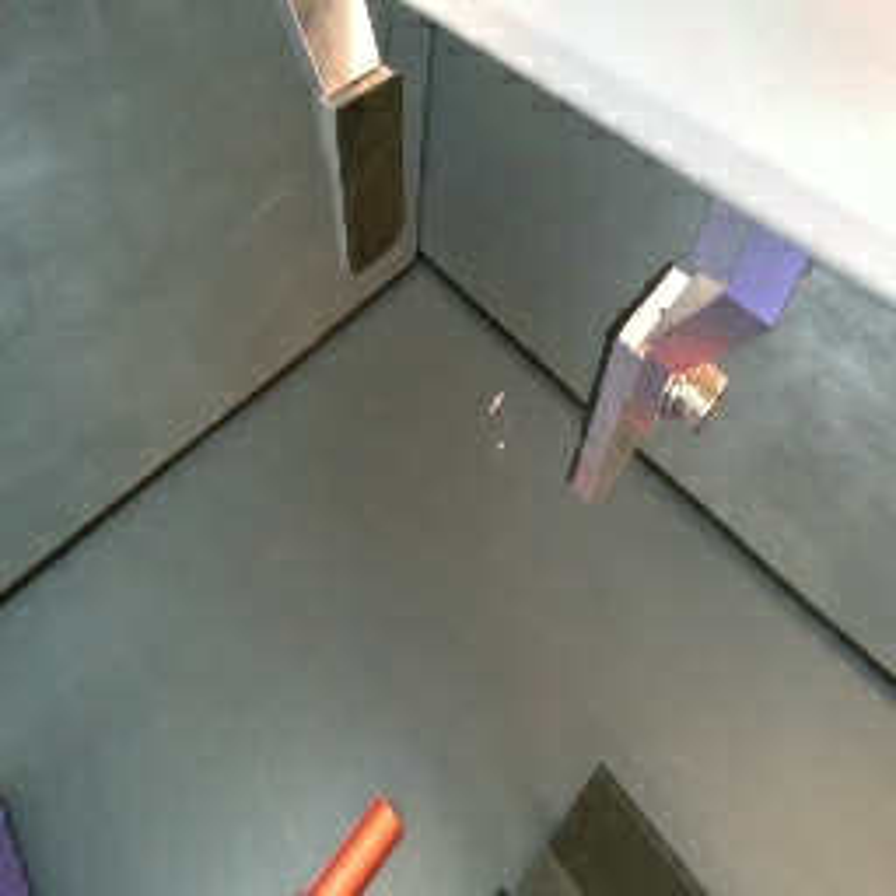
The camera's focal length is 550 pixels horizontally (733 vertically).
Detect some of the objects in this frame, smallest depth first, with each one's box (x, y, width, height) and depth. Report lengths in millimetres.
1. purple object: [693, 200, 115, 129]; 88 mm
2. orange cylinder: [308, 798, 94, 98]; 241 mm

